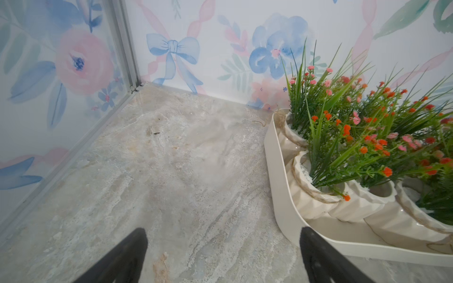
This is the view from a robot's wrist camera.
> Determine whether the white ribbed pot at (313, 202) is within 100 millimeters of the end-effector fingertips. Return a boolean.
false
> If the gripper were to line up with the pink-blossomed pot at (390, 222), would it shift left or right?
Should be right.
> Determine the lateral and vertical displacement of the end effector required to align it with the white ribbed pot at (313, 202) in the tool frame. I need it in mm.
To line the gripper up with the white ribbed pot at (313, 202) in its own frame, it should move 128 millimeters right and 83 millimeters down.
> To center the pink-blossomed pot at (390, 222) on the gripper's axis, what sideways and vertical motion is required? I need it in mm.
The gripper should go 283 millimeters right and 143 millimeters down.
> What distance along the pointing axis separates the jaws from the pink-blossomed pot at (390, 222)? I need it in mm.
Approx. 119 millimeters.
